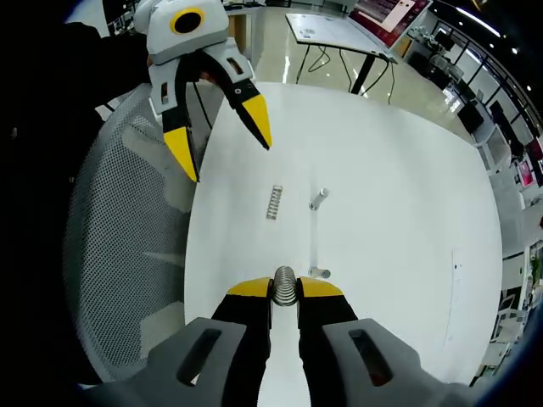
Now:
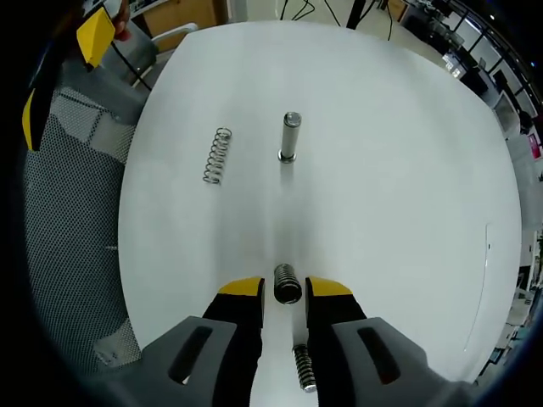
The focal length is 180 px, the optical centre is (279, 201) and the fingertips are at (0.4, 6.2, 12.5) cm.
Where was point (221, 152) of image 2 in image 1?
[277, 200]
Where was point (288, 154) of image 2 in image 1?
[315, 205]
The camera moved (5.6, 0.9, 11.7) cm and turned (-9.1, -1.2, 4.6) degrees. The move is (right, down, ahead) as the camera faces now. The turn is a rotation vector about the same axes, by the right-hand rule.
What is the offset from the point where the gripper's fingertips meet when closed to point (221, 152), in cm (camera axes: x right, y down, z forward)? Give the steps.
In image 1: (277, 200)
Lens distortion: small
With the camera's turn undone = (277, 200) rotated by (9.1, 1.2, -4.6) degrees = (280, 171)
Disparity in x = 280 - 221 = 59 px
Pixels from centre = 280 - 279 = 1 px
Depth = (focal length · move right - pixels from centre · move ahead) / disparity = (180 · 5.6 - 1 · 11.7) / 59 = (1008 - 11.7) / 59 = 996.3 / 59 = 16.9 cm
Right of the camera ≈ -5.7 cm
Down from the camera ≈ -4.9 cm
From the fingertips = (right, down, depth) - fingertips = (-5.7, -4.9, 16.9) - (0.4, 6.2, 12.5) = (-6.1, -11.1, 4.4) cm
Between the fingers? no
